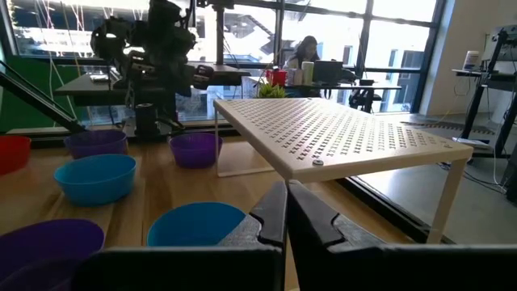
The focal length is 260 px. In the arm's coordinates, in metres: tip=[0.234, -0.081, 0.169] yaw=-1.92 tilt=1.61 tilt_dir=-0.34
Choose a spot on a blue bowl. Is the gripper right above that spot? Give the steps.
Blue bowl: pixel (194, 225)
Spot straight below the gripper: below the picture
Offset right in the picture ≈ -0.097 m
Offset up in the picture ≈ 0.194 m
Picture right, in the arm's axes = (cos(yaw), sin(yaw)) = (cos(-1.92), sin(-1.92)) = (-0.342, -0.940)
Picture up, in the arm's axes = (-sin(yaw), cos(yaw)) = (0.940, -0.342)
Move = offset right × picture right + offset up × picture up = -0.097 × (-0.342, -0.940) + 0.194 × (0.940, -0.342) = (0.216, 0.025) m
Target = tip + move = (0.234, -0.081) + (0.216, 0.025) = (0.450, -0.056) m
Length of the move = √(0.216² + 0.025²) = 0.217 m
Lined up (within 0.02 m)? 0.217 ≥ 0.02, so no
